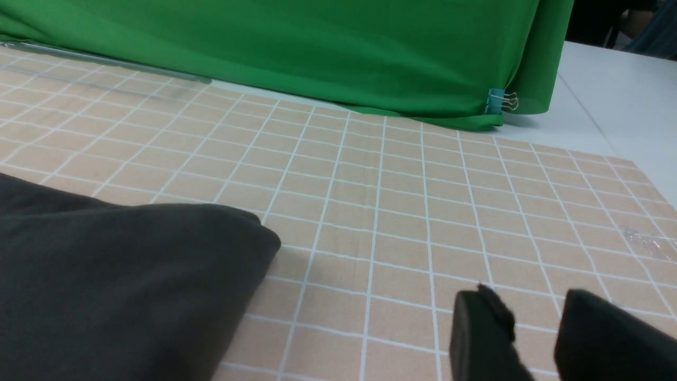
Input: What's the distance from my viewpoint to the spot at (446, 38)?
Output: The camera is 54.8 cm from the spot at (446, 38).
Input: In this picture, how far from the camera is the spot at (78, 359)?
Output: Its depth is about 22.3 cm.
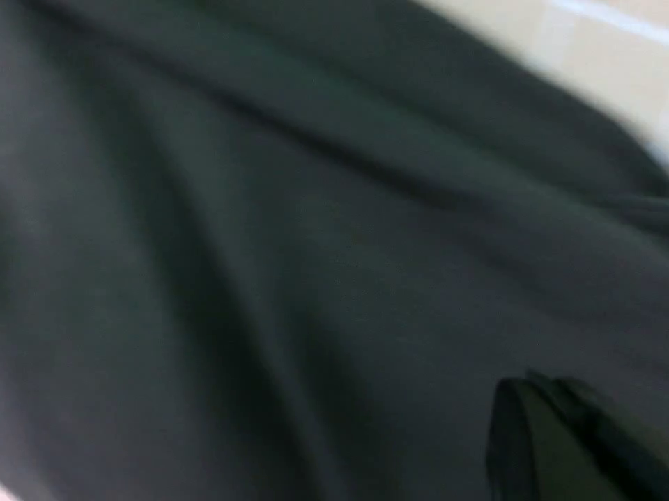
Input: What's the distance from my viewpoint to the spot at (352, 248)?
Output: The camera is 22.3 cm from the spot at (352, 248).
Input: In this picture, how far from the camera is the spot at (148, 339)?
Output: Its depth is about 22.1 cm.
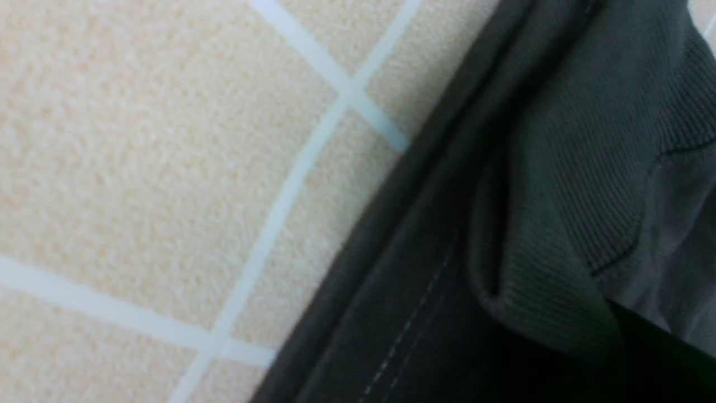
Input: What's the distance from my viewpoint to the spot at (227, 123)?
Output: The camera is 7.4 cm from the spot at (227, 123).
Input: In this picture, how far from the camera is the spot at (188, 255)?
Output: Its depth is about 7.5 cm.
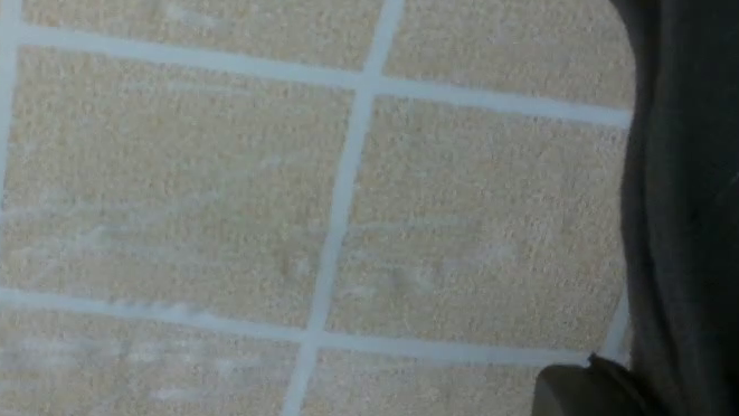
Input: What's the distance from my viewpoint to the spot at (246, 329)?
Output: The camera is 15.2 cm from the spot at (246, 329).
Input: In this picture, how far from the camera is the spot at (589, 262)?
Output: Its depth is about 16.0 cm.
